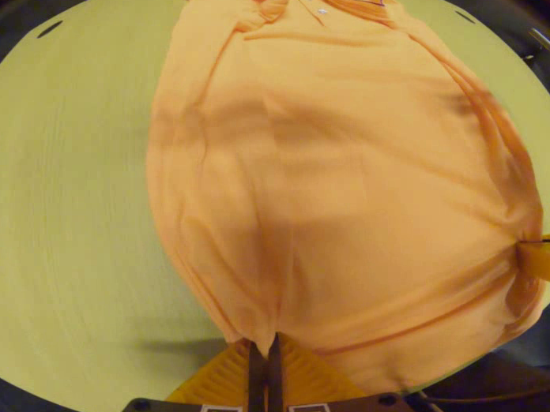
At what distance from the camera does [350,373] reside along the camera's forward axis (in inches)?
5.84

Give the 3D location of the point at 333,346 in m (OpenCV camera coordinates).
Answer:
(0.044, 0.114, 0.153)

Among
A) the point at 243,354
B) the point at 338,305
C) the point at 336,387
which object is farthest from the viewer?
the point at 338,305

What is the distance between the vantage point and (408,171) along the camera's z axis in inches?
6.56

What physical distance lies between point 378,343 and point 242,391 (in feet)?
0.425

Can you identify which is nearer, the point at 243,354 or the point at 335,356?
the point at 243,354

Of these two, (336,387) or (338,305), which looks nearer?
(336,387)

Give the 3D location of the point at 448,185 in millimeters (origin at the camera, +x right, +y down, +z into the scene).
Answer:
(142, -23, 171)

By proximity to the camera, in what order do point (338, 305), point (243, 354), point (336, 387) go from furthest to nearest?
point (338, 305) > point (243, 354) > point (336, 387)

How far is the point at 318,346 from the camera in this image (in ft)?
0.496

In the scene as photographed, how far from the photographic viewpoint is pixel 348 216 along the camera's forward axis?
0.156m

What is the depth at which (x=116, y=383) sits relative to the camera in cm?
12.0

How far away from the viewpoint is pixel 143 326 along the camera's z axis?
0.133m

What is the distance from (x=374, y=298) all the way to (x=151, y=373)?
17.2cm

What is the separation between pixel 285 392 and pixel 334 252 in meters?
0.101

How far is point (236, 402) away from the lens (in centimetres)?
6.3

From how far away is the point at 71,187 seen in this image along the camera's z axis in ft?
0.468

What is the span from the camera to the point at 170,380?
0.127 m

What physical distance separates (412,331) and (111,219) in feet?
0.801

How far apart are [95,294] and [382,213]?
20.8cm

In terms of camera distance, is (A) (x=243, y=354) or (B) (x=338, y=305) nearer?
(A) (x=243, y=354)

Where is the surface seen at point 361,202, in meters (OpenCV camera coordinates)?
(0.057, -0.003, 0.159)

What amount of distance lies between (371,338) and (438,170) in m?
0.156
